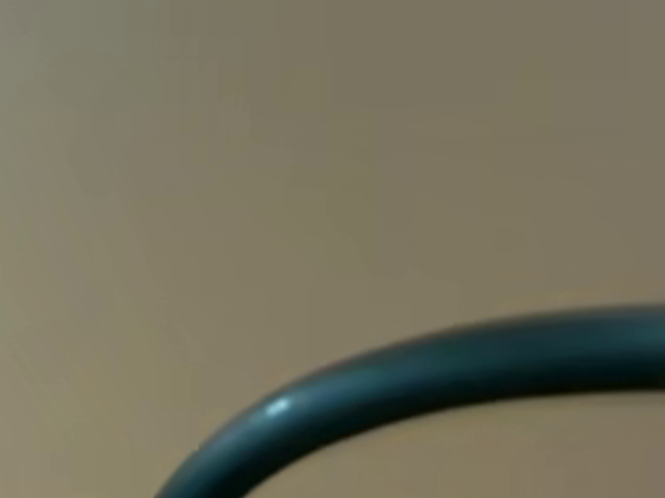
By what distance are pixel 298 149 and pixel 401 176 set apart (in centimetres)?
5.9

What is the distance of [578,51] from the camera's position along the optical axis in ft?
1.548

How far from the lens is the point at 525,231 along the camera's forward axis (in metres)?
0.493

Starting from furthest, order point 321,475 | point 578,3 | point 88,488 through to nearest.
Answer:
point 88,488 > point 321,475 > point 578,3

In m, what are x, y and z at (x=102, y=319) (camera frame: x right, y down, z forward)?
(-0.146, 0.045, 0.527)

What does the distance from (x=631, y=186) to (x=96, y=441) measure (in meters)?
0.348

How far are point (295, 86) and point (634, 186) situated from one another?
0.183m

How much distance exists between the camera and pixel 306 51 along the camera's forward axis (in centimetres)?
48.5

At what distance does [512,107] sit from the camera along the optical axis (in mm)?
480

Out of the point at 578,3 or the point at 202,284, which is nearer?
the point at 578,3

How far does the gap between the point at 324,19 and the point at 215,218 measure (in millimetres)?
128

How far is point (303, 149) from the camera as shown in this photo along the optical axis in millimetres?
495

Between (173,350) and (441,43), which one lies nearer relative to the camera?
(441,43)

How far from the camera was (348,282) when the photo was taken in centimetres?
50.7

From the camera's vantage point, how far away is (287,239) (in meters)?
0.506

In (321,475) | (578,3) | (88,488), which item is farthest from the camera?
(88,488)

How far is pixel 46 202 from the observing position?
0.516 m

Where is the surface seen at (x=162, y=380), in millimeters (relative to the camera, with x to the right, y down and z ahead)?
(-107, 83, 531)

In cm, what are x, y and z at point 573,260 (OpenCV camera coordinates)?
(12.4, 0.6, 49.4)

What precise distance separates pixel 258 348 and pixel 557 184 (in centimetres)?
18.9

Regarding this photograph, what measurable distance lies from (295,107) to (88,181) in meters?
0.134

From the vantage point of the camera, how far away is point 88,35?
49.5cm

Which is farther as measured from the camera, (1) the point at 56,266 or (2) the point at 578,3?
(1) the point at 56,266
